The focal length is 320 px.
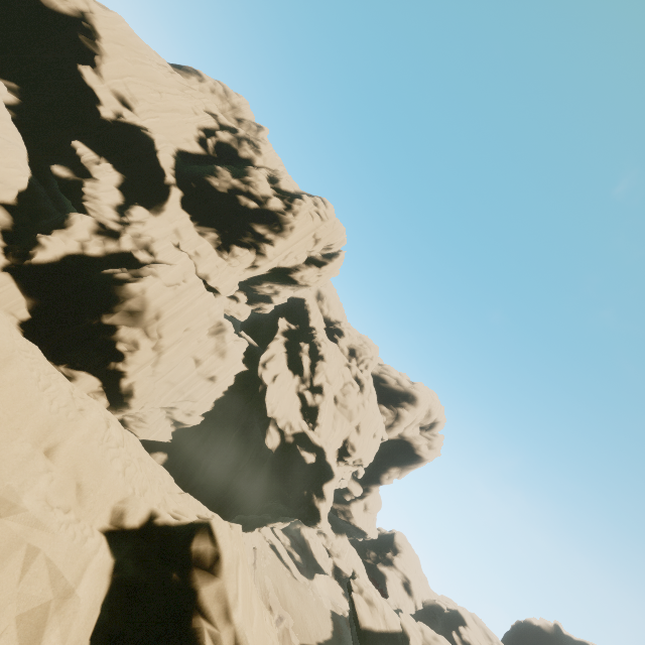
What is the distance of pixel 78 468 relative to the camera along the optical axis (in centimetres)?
633

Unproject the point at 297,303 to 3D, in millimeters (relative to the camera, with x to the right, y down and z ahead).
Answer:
(-4831, -3648, 63094)

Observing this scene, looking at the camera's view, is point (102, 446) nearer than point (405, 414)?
Yes

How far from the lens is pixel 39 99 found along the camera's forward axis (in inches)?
1216

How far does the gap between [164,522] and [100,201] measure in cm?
3106

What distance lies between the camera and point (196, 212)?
34.7 m

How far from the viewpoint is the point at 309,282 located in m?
45.7

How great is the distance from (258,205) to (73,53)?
2263 centimetres

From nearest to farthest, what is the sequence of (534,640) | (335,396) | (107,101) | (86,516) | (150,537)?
(86,516)
(150,537)
(107,101)
(335,396)
(534,640)

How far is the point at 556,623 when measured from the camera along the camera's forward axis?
216 feet

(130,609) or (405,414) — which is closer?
(130,609)

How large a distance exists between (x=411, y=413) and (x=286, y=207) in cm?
5358

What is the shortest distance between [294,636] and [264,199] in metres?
62.3

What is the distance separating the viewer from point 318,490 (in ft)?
126

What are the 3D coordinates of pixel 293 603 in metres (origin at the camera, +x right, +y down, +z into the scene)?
(-4.83, 47.16, 54.19)

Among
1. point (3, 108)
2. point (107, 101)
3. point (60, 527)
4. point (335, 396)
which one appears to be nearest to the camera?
point (60, 527)

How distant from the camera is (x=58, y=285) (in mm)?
26062

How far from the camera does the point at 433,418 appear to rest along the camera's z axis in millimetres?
77688

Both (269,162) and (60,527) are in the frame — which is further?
(269,162)

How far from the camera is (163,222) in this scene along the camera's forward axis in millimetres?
31125

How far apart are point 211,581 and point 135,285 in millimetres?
25875

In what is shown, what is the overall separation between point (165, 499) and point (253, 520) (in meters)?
51.0

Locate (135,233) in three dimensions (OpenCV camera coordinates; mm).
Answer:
(-16512, -7878, 28484)
